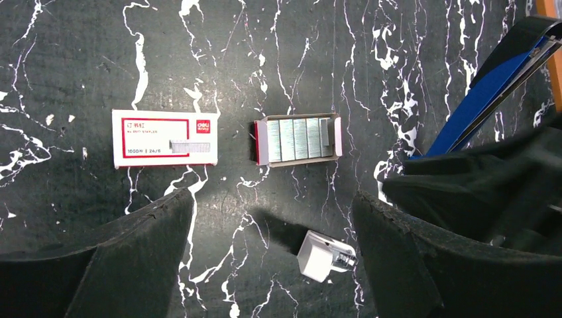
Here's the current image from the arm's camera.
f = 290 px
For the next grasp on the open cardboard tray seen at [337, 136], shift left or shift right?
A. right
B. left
A. right
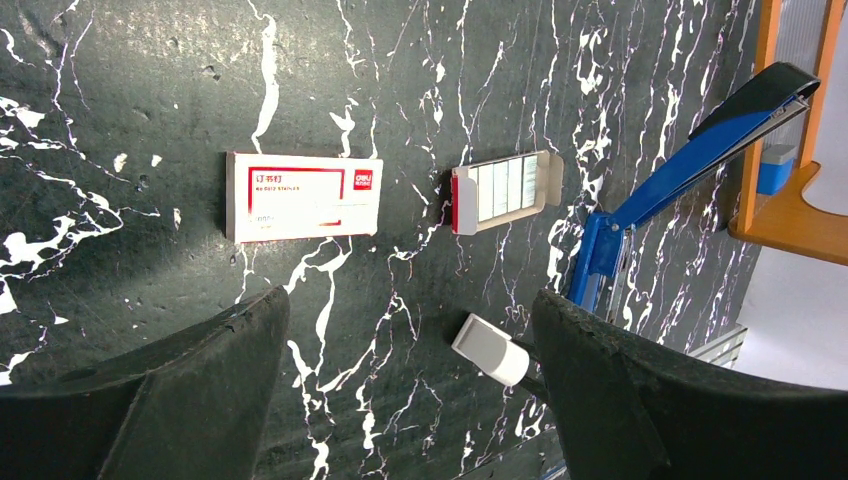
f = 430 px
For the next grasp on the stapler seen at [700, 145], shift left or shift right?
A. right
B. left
A. right
